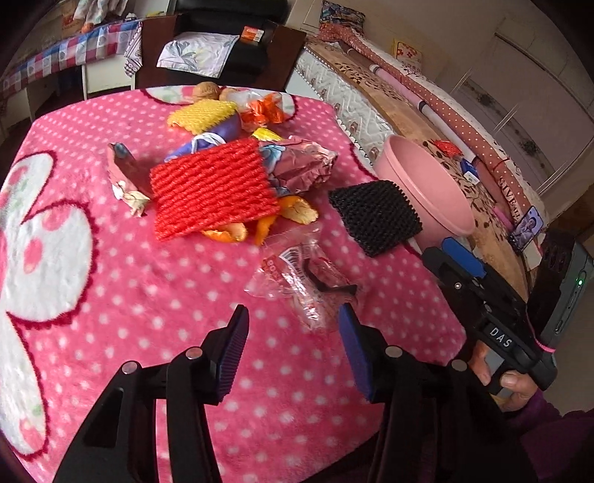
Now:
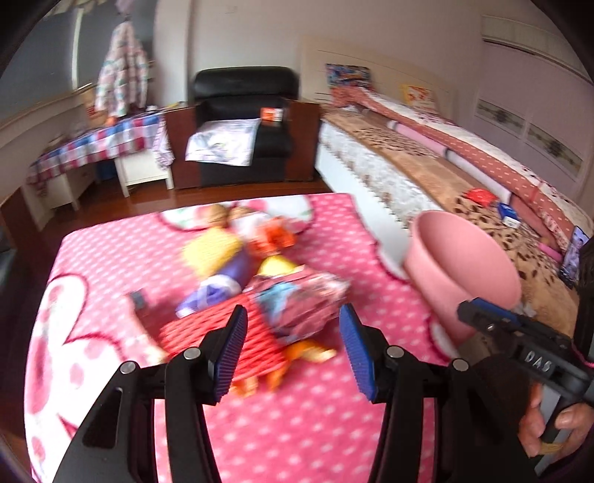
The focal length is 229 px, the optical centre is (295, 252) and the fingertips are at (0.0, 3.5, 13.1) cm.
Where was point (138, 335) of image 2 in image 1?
[115, 184]
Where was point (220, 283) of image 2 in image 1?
[212, 139]
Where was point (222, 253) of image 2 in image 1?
[216, 114]
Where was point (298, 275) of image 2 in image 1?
[289, 141]
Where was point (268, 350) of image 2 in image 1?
[263, 192]
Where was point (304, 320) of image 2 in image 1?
[296, 175]
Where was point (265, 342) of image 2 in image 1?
[260, 186]
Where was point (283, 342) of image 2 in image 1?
[276, 192]
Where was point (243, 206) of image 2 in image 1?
[232, 88]
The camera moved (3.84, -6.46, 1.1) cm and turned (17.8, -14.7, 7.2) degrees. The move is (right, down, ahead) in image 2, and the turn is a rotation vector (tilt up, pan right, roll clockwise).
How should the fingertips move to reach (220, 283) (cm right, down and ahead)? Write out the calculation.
Same point in image 1: (212, 139)
Lens distortion: too large to triangulate
Depth by eye: about 21.4 cm
Right of the camera: about -7.3 cm
Down from the camera: about 3.0 cm
From the fingertips = (right, down, depth) - fingertips = (-7.3, 3.0, 21.4) - (0.0, 3.5, 13.1) = (-7.3, -0.5, 8.3) cm
Between the fingers? no
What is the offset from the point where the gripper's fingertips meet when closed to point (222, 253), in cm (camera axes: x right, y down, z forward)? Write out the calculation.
Same point in image 1: (216, 114)
Lens distortion: too large to triangulate
Depth by eye: about 22.8 cm
Right of the camera: about -7.5 cm
Down from the camera: about 0.2 cm
From the fingertips = (right, down, depth) - fingertips = (-7.5, 0.2, 22.8) - (0.0, 3.5, 13.1) = (-7.5, -3.3, 9.7) cm
Between the fingers? no
